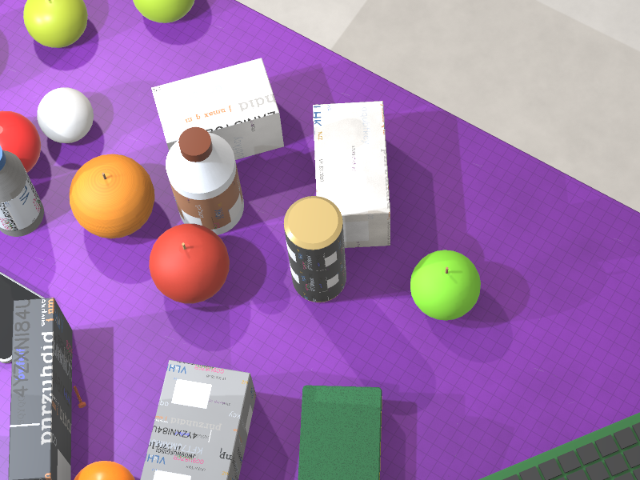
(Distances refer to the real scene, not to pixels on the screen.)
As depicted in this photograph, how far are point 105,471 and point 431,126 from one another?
1.588 feet

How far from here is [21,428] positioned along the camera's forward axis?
1254 millimetres

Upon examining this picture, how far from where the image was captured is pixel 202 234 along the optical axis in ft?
4.421

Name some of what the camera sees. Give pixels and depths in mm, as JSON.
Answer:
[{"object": "ball", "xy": [65, 115], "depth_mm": 1423}, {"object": "bottle", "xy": [205, 180], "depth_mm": 1326}]

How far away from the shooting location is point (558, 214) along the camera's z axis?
141.3 centimetres

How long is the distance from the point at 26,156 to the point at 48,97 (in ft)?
0.216

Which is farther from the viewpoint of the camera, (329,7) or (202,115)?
(329,7)

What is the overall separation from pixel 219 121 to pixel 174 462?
13.43 inches

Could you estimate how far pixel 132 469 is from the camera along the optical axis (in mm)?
1323

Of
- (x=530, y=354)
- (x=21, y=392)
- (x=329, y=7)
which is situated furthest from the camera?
(x=329, y=7)

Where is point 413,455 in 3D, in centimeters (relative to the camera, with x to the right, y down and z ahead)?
(8.6, 20.0, 131.7)

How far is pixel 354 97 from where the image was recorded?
4.849 feet

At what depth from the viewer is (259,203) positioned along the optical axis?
4.697 ft

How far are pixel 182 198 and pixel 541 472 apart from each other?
0.420m

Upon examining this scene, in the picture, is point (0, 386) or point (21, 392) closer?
point (21, 392)

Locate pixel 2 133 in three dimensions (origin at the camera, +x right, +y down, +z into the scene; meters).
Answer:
(-0.313, -0.105, 1.404)

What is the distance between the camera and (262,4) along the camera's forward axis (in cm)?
235.9

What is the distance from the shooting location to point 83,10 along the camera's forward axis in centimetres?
148.8
